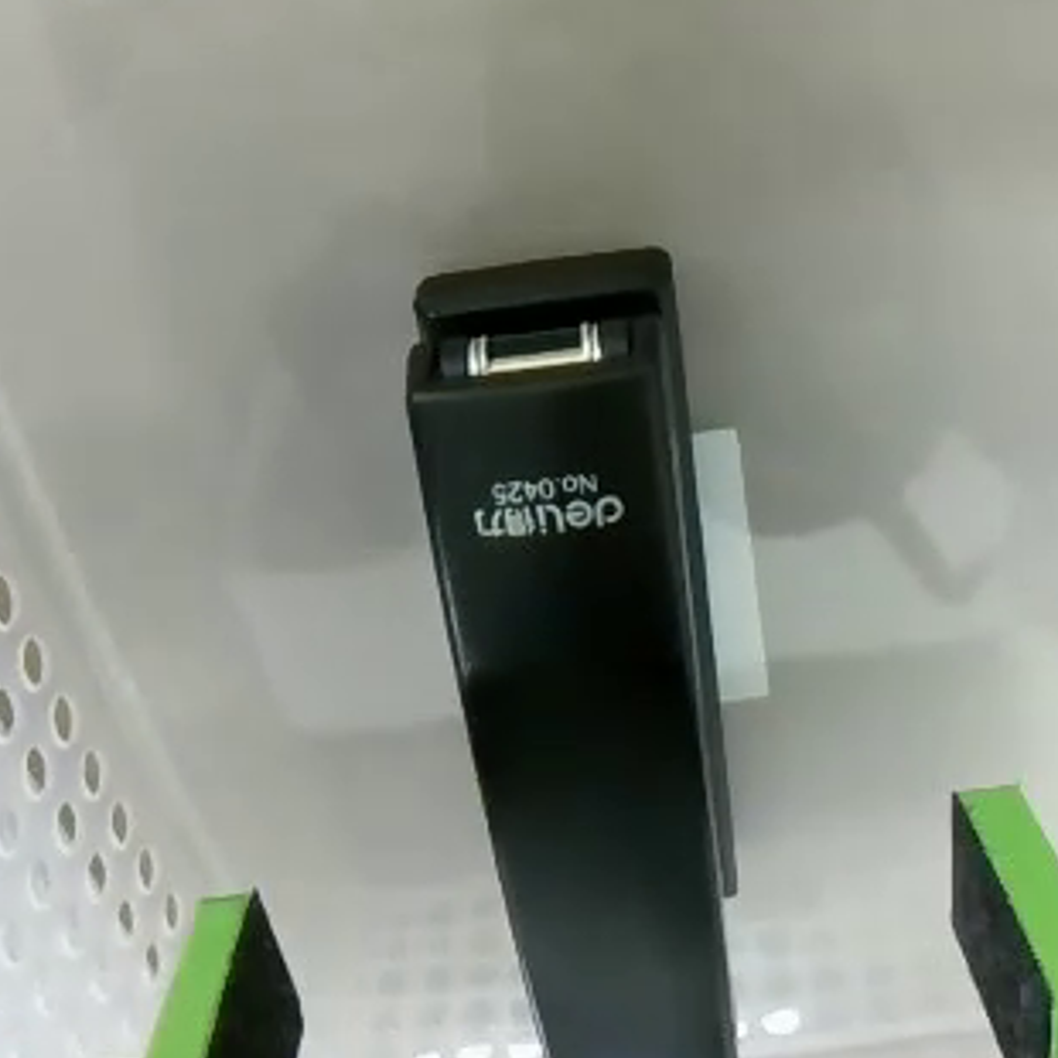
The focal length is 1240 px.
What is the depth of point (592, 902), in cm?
15.3
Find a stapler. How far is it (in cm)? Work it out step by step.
Position in the image: (585, 697)
Opposite edges: (462, 704), (713, 674)
Size in pixels = √((713 - 462)² + (704 - 674)²) = 253 px
Real size ≈ 2.9 cm
Distance = focal length × real size / size in pixels = 1240 × 2.9 / 253 = 14.2 cm
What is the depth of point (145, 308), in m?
0.160
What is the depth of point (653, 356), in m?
0.129
